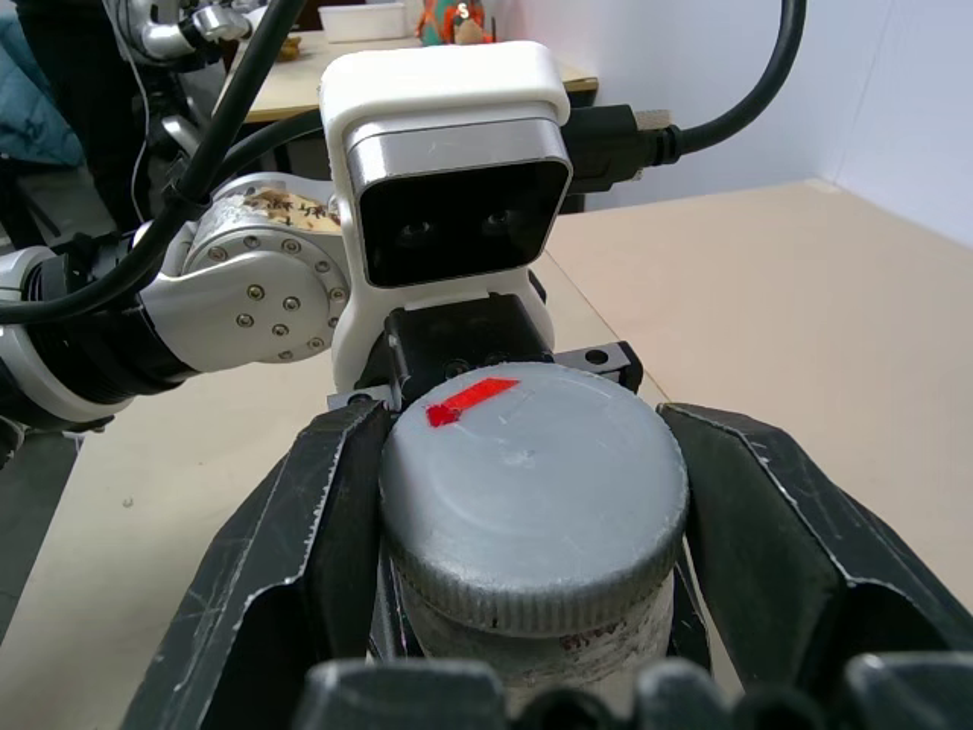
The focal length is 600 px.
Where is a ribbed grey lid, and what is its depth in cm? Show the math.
Location: (528, 493)
Edges: (383, 499), (686, 499)
Span in pixels = 686 − 383 = 303 px
Actual span ≈ 4.3 cm
Distance from the camera = focal length × actual span ÷ span in pixels = 600 × 4.3 ÷ 303 = 8.5 cm
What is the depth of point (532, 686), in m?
0.082
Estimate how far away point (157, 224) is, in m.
0.134
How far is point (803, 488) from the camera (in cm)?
6.7
